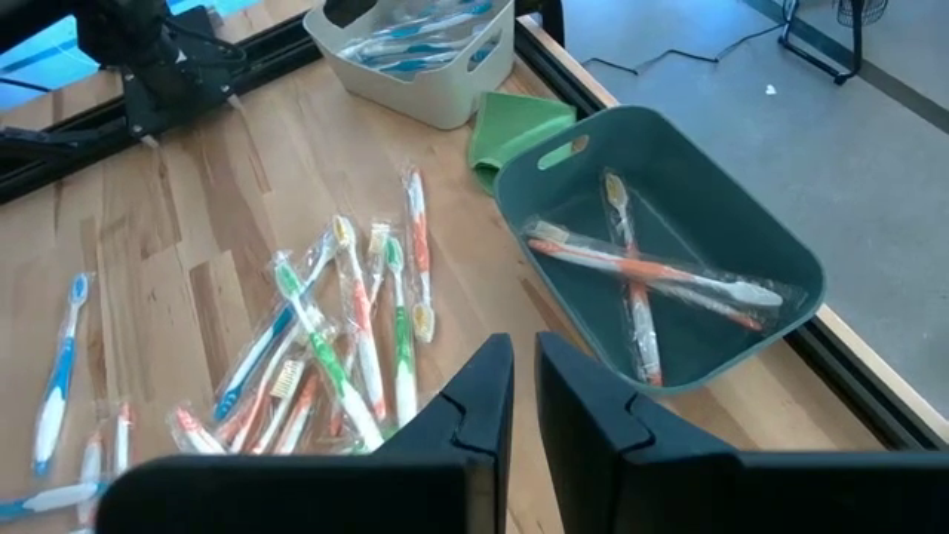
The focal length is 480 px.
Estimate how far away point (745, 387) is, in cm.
33.1
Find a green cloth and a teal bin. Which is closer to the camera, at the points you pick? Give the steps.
Green cloth: pixel (519, 119), depth ≈ 47.1 cm
Teal bin: pixel (706, 227), depth ≈ 35.9 cm
Comparison: 35.9 < 47.1
Closer: teal bin
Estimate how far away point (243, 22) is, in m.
0.647
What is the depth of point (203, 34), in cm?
56.5
